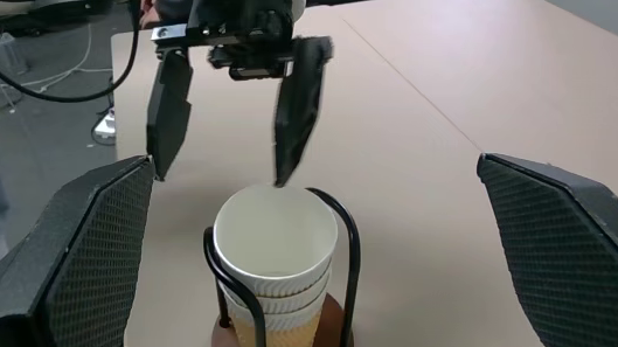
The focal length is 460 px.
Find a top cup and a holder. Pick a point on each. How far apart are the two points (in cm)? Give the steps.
Top cup: at (275, 233), depth ≈ 25.7 cm
Holder: at (349, 303), depth ≈ 27.8 cm
Difference across the image ≈ 6.6 cm
Depth difference = 27.8 − 25.7 = 2.1 cm
Total distance = √(difference across the image² + depth difference²) = √(6.6² + 2.1²) = 6.9 cm
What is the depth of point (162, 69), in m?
0.280
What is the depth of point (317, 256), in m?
0.247
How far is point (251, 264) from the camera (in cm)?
24.4
